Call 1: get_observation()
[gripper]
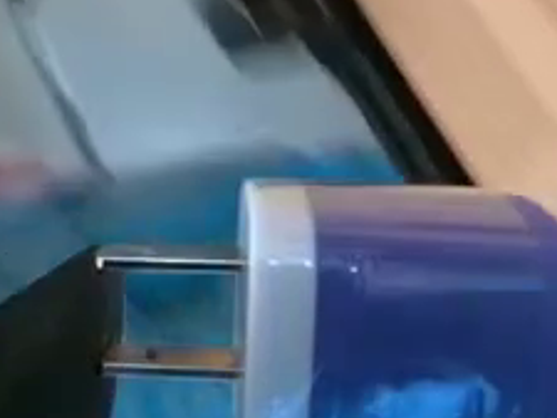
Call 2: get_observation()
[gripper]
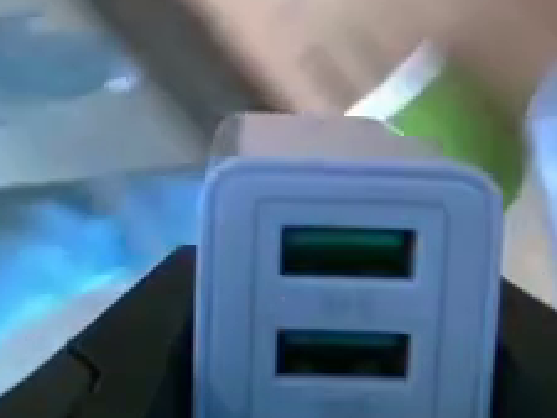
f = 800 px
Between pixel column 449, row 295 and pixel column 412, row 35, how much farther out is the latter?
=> About 5.1 in.
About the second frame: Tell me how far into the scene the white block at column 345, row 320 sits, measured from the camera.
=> Looks like 2.8 in.
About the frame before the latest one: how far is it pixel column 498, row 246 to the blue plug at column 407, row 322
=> Somewhere around 0.5 in.
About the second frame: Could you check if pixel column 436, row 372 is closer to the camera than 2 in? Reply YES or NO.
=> NO
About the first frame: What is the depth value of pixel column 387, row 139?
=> 14.2 in.
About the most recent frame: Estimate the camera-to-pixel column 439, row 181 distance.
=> Pixel column 439, row 181 sits about 2.7 in away.
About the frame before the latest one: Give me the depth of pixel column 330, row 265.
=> 3.3 in or so.
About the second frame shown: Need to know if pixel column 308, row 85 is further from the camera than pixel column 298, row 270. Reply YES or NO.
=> YES
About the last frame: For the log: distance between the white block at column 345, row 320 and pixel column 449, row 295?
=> Roughly 0.4 in.
